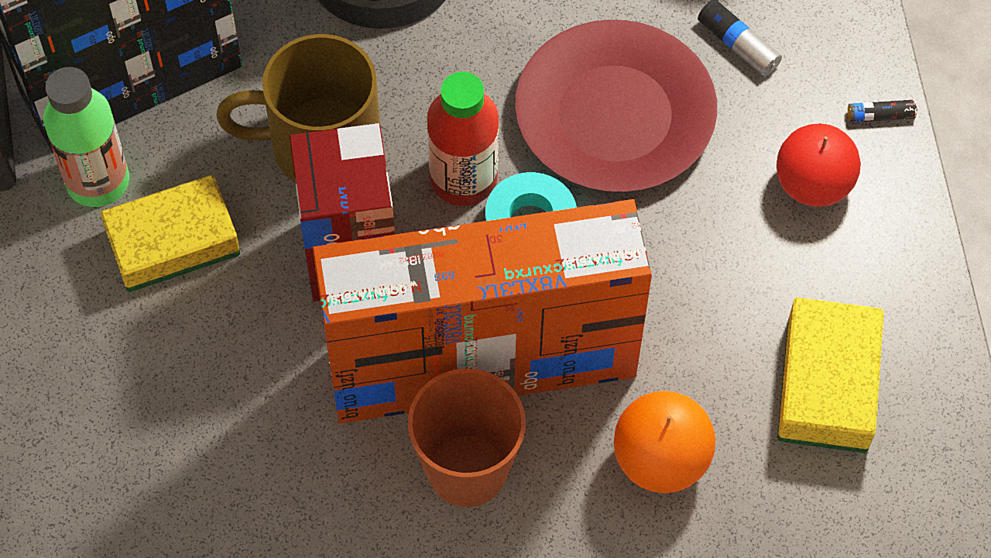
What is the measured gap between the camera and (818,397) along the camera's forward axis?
4.780ft

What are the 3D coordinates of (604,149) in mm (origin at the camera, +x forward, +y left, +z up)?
(1582, -81, 96)

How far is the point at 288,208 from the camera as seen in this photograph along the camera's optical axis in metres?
1.562

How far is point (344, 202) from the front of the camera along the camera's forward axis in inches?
56.04

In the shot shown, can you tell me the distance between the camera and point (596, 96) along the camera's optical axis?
160.4 centimetres

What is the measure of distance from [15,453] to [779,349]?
541 millimetres

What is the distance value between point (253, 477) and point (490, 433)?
166 millimetres

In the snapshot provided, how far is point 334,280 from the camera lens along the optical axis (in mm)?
1358

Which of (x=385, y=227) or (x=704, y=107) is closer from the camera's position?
(x=385, y=227)

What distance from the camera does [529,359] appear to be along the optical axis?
4.732 ft

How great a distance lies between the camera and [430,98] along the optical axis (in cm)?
160.7

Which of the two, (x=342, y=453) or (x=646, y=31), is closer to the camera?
(x=342, y=453)

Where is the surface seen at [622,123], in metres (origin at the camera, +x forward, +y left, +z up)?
(1.593, -0.096, 0.117)

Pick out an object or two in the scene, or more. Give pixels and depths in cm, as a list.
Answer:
- box [485,305]: 135.9 cm
- bottle [463,141]: 148.8 cm

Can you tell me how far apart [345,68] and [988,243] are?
38.93 inches

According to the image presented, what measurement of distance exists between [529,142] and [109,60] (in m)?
0.311

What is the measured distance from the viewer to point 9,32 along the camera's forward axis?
1.442 meters
